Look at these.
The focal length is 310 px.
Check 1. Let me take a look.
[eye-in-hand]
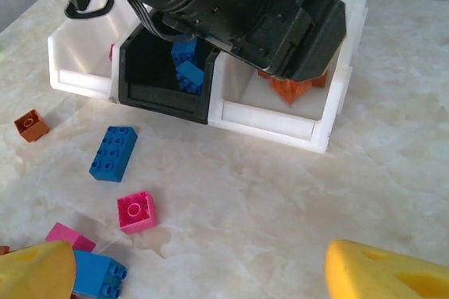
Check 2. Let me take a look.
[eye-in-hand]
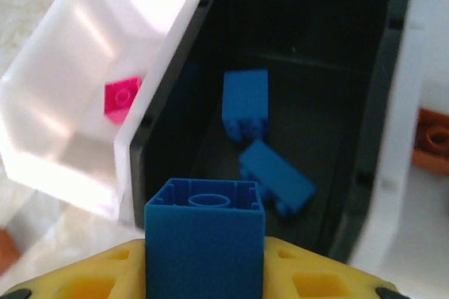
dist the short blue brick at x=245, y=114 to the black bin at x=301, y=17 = 0.077 m
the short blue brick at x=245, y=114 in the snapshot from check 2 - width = 0.031 m
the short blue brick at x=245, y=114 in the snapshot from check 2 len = 0.046 m
